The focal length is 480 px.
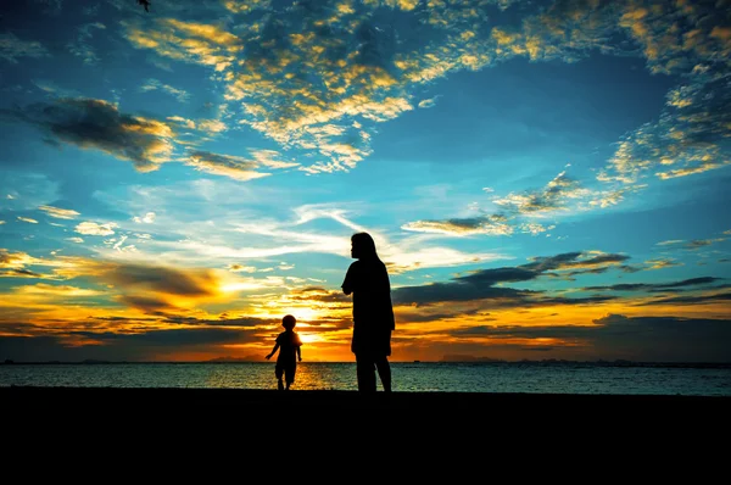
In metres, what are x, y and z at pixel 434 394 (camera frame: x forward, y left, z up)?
(10.09, -1.46, -3.21)

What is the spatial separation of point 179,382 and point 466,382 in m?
36.0

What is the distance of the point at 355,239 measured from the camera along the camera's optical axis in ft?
23.1

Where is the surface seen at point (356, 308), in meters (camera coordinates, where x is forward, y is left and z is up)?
(6.97, 0.13, -0.97)

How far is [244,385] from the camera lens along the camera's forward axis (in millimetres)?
49219

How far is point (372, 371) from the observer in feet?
22.1

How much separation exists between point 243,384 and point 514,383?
32442mm

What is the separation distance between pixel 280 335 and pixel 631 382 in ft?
197

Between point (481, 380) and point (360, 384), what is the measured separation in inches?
2488

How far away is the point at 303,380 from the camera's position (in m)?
66.2

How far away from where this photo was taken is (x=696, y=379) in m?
68.5

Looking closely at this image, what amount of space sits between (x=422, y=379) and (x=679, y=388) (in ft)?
104

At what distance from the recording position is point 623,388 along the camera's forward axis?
4631 cm

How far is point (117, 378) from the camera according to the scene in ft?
222

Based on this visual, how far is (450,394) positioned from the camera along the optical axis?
10.8 m

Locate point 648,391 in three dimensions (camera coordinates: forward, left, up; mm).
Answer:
(39000, -23182, -12214)

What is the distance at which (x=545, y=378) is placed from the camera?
76.6 metres
